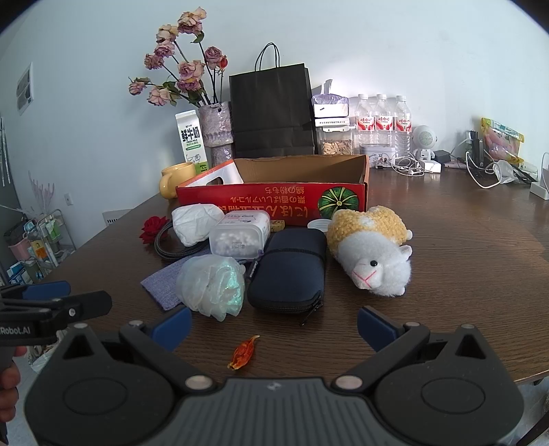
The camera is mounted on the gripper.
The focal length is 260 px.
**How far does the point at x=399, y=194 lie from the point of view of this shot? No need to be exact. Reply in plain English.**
From the look of it, the point at x=399, y=194 is 0.48 metres from the camera.

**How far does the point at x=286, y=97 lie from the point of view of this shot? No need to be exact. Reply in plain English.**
From the look of it, the point at x=286, y=97 is 0.67 metres from the camera.

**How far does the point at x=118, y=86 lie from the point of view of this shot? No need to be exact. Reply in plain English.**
From the look of it, the point at x=118, y=86 is 0.86 metres from the camera.

